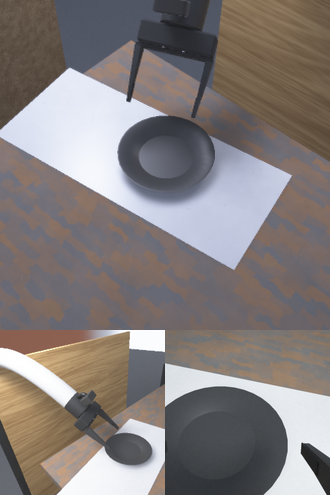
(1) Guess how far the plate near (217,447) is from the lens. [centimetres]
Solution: 21.6cm
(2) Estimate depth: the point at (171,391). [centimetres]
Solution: 27.6cm
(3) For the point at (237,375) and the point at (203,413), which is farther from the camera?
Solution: the point at (237,375)
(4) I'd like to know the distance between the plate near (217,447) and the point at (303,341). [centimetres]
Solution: 27.7cm
